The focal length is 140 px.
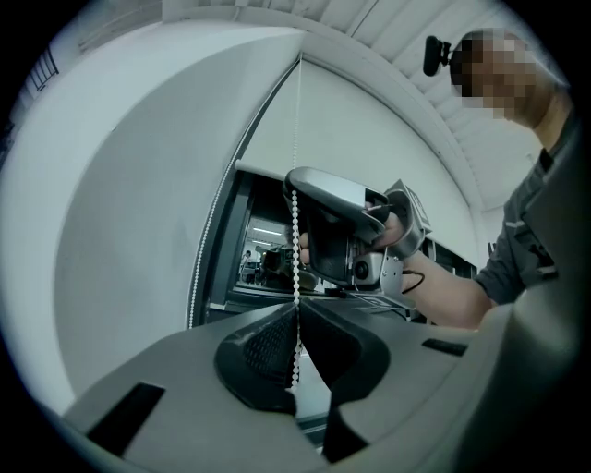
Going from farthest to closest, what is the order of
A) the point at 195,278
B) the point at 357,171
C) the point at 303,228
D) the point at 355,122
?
the point at 355,122
the point at 357,171
the point at 195,278
the point at 303,228

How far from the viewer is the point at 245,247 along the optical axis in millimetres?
257

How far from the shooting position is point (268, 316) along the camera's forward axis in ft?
0.257

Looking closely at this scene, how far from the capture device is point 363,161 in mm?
423

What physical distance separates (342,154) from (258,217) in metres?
0.331

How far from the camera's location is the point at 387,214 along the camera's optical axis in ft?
0.446

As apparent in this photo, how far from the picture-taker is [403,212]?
136 millimetres

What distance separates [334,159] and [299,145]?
0.111m

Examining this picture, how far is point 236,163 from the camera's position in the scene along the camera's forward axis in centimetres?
27.5

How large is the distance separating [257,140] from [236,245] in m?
0.263

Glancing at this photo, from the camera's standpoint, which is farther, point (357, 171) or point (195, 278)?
point (357, 171)

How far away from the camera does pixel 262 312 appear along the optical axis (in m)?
0.083

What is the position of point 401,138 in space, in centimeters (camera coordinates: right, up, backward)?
(68.0, 62.8, -66.9)

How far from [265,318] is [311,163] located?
36.2 centimetres

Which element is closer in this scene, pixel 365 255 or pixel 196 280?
pixel 365 255

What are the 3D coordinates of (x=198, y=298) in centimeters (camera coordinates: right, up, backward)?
(-17.6, -11.5, -20.5)

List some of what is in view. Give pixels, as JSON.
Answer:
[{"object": "chain", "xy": [296, 249]}]

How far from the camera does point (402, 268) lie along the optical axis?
0.135 m
